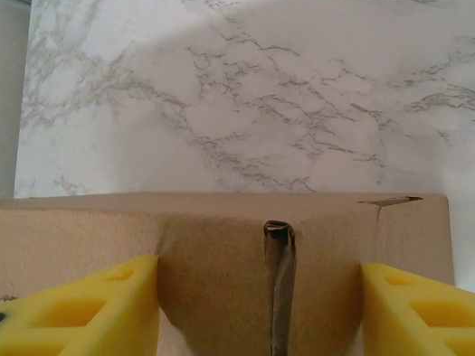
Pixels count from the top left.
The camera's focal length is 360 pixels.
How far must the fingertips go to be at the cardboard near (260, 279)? Estimated at 20 mm.
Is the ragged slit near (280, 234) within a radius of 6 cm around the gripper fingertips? yes
